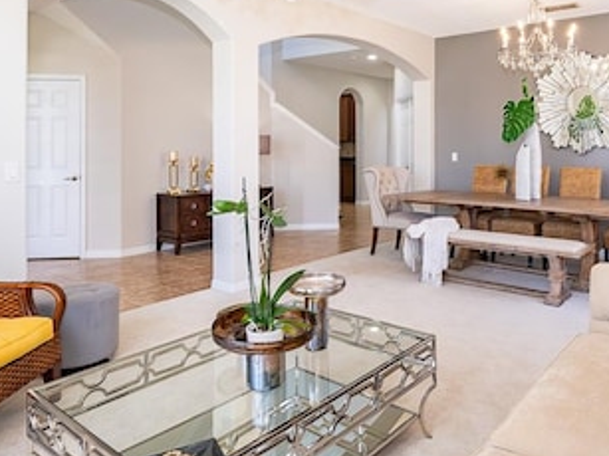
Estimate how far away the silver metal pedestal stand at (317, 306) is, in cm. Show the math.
Edges: (332, 272), (309, 350)
True size ≈ 36.7 cm
Size in the image = √((332 - 309)² + (350 - 272)²) = 81 px
Focal length ≈ 490 px
Depth = focal length × true size / size in the image = 490 × 36.7 / 81 = 222.0 cm
